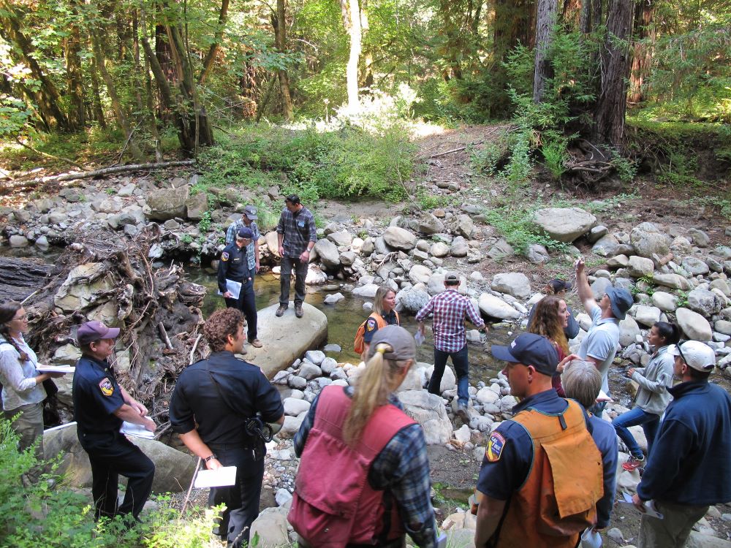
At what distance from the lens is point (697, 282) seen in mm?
8867

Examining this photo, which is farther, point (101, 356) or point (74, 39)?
point (74, 39)

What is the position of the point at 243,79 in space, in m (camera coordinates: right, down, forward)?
(-5.99, -9.53, 22.88)

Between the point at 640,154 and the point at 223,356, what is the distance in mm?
13327

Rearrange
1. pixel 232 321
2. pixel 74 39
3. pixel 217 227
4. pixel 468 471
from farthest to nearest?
pixel 74 39 > pixel 217 227 > pixel 468 471 > pixel 232 321

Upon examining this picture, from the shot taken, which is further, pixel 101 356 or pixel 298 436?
pixel 101 356

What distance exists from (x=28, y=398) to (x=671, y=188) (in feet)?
44.9

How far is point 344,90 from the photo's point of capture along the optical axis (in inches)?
899

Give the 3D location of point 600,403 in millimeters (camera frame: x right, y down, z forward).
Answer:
(2165, 1195, 4309)

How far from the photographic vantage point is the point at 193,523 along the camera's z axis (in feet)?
7.87

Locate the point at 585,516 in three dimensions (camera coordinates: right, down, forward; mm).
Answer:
(1058, 1170, 2252)

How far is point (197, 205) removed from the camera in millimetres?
12344

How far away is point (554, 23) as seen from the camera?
1295cm

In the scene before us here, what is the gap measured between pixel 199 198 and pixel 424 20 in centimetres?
1768

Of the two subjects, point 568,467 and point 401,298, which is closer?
point 568,467

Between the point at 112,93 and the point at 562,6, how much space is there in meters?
13.9

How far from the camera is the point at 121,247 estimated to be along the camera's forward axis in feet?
20.4

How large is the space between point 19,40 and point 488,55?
16.5m

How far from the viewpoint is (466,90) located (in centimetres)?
1711

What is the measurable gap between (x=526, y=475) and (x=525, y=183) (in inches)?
448

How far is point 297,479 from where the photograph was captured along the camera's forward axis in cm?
204

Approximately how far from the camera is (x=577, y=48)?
484 inches

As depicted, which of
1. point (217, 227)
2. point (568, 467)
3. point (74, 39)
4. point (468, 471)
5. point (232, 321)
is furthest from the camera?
point (74, 39)
